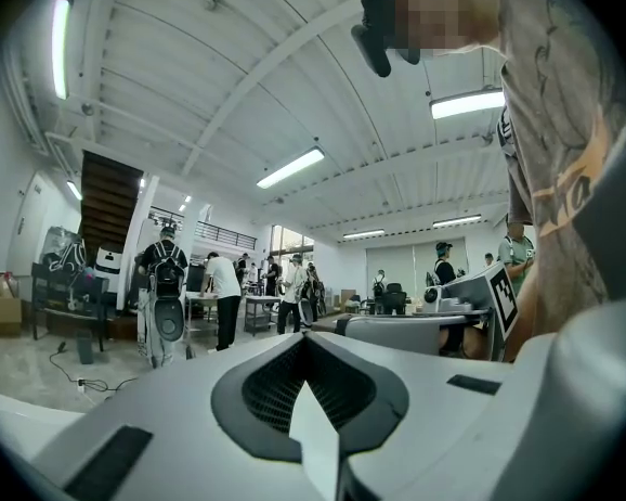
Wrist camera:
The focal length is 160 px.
[request] Find the depth of the spot at <356, 233>.
[reply] 4.6 m
[request] Checking: how far is the spot at <325, 185> from my camera right now?
[reply] 2.7 m
[request] Give the depth of the spot at <412, 162> relative to the camera.
[reply] 1.9 m
[request] Need depth of the spot at <404, 194> from the camera.
[reply] 3.0 m
[request] What distance separates the spot at <233, 119> from the camera?
[reply] 1.5 m
[request] For this image, determine the depth of the spot at <294, 148>.
[reply] 2.0 m
[request] What depth would a depth sensor at the camera report for the spot at <194, 279>?
[reply] 2.6 m
